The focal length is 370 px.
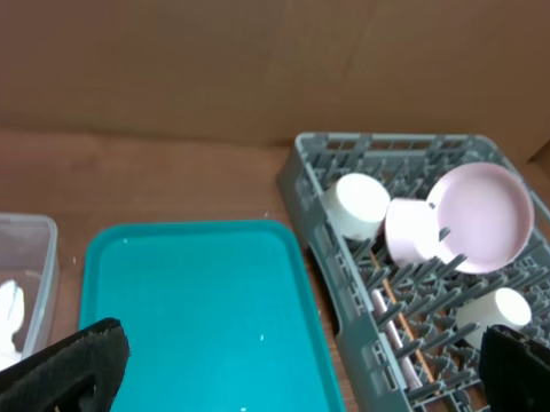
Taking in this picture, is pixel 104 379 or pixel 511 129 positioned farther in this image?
pixel 511 129

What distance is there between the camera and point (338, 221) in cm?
58.7

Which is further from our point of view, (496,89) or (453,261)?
(496,89)

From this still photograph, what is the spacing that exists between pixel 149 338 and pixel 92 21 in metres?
0.43

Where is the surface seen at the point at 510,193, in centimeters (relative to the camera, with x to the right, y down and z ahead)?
(37.8, -1.9, 56.5)

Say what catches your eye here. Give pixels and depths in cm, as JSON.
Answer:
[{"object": "brown cardboard wall", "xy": [167, 69], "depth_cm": 59.2}, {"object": "teal serving tray", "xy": [202, 299], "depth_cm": 52.2}]

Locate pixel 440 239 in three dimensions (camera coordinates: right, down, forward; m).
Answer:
(0.285, 0.058, 0.617)

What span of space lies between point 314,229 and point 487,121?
1.759 feet

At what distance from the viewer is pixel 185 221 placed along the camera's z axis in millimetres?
596

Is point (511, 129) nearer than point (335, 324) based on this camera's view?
No

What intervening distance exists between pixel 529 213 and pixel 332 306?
332 mm

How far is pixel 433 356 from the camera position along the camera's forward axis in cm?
53.4

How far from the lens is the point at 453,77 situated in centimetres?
69.5

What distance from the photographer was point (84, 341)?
0.268 ft

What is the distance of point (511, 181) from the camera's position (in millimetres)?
556

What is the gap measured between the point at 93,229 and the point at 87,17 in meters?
0.29

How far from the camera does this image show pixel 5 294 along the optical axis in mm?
449

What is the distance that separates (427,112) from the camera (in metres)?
0.76
